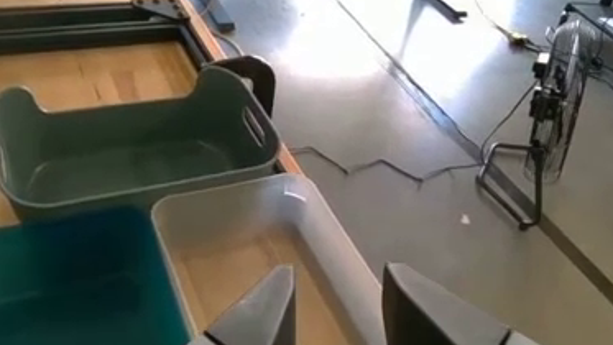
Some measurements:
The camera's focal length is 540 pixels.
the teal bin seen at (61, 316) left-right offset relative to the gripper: left: 17.5 cm
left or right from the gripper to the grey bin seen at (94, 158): left
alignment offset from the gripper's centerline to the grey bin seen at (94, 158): left: 19.3 cm and down: 8.5 cm
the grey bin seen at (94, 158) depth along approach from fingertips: 36.3 cm
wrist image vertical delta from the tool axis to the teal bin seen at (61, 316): down: 15.6 cm
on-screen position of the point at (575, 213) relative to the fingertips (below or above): above
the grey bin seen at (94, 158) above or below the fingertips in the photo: above
